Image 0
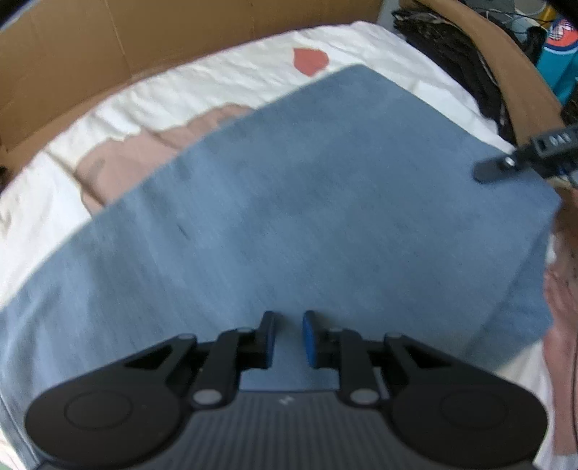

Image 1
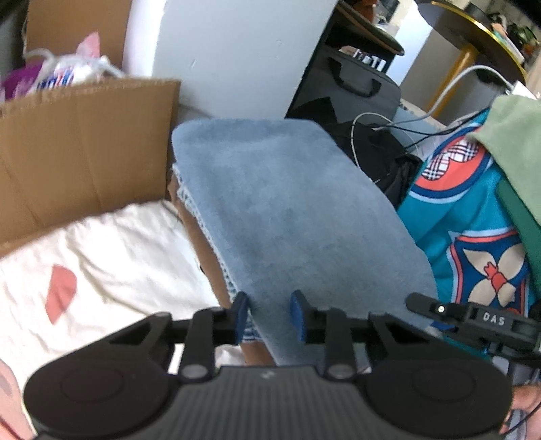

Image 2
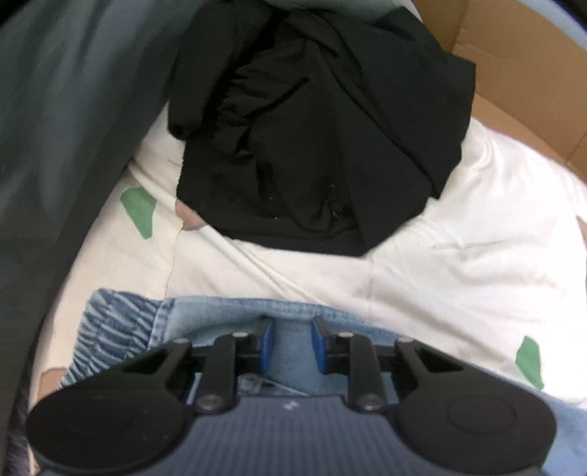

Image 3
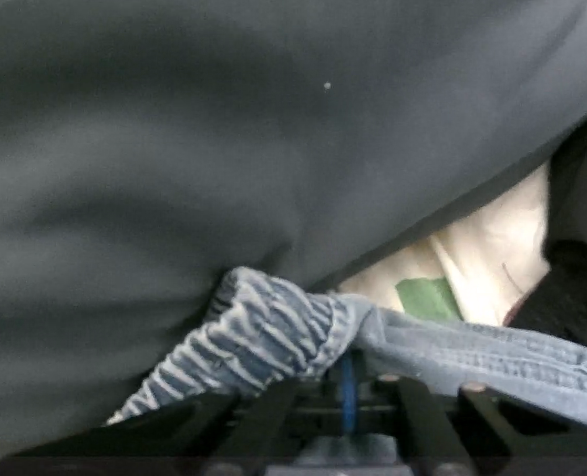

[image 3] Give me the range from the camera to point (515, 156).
0.146 m
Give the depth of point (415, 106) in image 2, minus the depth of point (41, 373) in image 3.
0.089 m
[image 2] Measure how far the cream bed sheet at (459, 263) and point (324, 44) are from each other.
0.201 m
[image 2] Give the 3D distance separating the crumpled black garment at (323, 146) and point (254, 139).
0.047 m
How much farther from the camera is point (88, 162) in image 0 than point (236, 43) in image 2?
0.055 m
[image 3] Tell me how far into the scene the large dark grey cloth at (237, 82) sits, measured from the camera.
0.079 m
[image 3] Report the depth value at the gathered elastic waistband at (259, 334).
0.108 m
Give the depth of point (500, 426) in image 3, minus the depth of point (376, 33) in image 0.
-0.249 m
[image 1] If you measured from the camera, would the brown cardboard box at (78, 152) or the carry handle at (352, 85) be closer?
The brown cardboard box
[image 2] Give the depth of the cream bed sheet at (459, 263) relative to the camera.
0.185 m
